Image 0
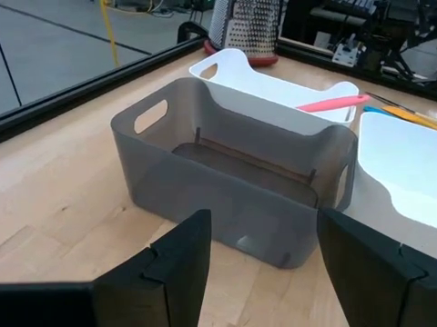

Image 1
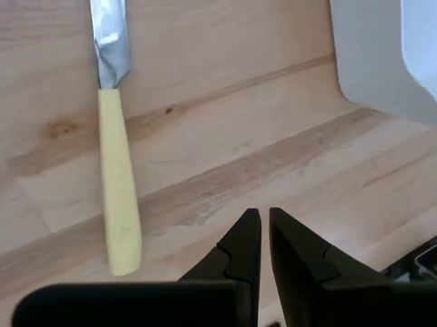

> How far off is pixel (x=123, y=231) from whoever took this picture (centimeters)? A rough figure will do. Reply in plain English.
Its depth is about 17 centimetres.
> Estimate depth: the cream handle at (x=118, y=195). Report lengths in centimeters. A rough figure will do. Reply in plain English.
I'd estimate 17 centimetres.
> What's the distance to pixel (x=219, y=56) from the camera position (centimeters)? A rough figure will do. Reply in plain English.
Maybe 17 centimetres.
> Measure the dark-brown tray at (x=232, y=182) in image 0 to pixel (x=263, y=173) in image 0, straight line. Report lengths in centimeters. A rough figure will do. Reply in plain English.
Best guess: 14 centimetres.
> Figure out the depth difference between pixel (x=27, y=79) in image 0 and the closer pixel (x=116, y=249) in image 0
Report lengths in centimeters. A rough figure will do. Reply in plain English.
Looks like 212 centimetres.
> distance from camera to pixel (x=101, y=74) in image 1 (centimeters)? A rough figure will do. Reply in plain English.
I'd estimate 15 centimetres.
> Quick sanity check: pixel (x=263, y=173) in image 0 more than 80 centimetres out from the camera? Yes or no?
no
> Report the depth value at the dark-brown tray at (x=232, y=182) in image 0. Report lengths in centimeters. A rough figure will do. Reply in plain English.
I'd say 21 centimetres.
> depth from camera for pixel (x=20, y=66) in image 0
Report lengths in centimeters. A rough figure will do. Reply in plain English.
Around 251 centimetres.
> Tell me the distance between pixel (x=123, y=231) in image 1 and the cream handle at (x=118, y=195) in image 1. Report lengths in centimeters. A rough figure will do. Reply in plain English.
My estimate is 2 centimetres.
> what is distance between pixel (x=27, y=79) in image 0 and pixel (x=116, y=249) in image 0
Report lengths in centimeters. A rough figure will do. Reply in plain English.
About 264 centimetres.
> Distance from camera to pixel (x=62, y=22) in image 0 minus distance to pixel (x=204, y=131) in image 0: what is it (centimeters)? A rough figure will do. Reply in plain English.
It's 313 centimetres farther away.
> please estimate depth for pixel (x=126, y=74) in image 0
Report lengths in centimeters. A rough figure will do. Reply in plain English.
Around 48 centimetres.
